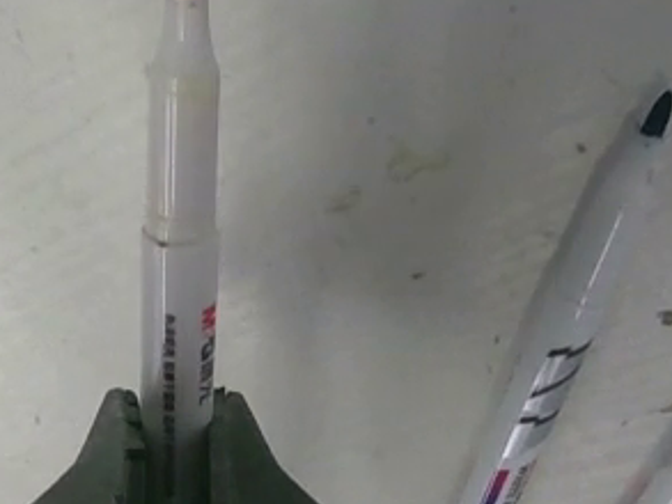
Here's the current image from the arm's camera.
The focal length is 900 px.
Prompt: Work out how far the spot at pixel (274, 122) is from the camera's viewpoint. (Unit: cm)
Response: approximately 16.0 cm

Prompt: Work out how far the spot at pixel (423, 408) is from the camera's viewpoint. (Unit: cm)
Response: approximately 17.9 cm

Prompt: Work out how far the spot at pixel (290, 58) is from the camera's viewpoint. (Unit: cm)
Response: approximately 15.5 cm

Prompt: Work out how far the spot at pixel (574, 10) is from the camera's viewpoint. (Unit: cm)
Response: approximately 14.8 cm

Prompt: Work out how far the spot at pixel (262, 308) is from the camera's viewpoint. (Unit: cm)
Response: approximately 17.5 cm

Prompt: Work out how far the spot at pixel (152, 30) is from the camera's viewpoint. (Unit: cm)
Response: approximately 15.6 cm

